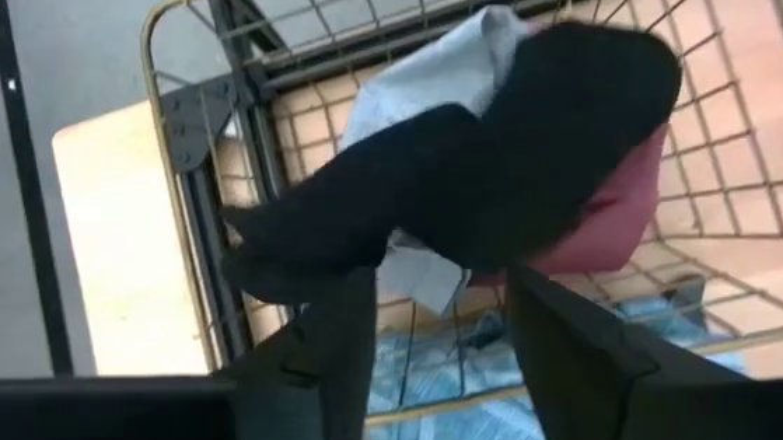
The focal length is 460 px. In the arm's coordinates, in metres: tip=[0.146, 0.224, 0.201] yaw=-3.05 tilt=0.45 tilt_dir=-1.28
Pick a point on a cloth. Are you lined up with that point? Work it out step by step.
Cloth: pixel (496, 425)
Spot straight below the gripper: (440, 256)
Offset right in the image ≈ 0.027 m
Offset up in the image ≈ -0.084 m
Image right, in the arm's axes = (cos(yaw), sin(yaw)) = (cos(-3.05), sin(-3.05)) = (-0.996, -0.091)
Image up, in the arm's axes = (-sin(yaw), cos(yaw)) = (0.091, -0.996)
Move = offset right × image right + offset up × image up = 0.027 × (-0.996, -0.091) + (-0.084) × (0.091, -0.996) = (-0.035, 0.081) m
Target = tip + move = (0.146, 0.224) + (-0.035, 0.081) = (0.111, 0.305) m
Length of the move = √((-0.035)² + 0.081²) = 0.088 m
Lined up (within 0.02 m)? 0.088 ≥ 0.02, so no
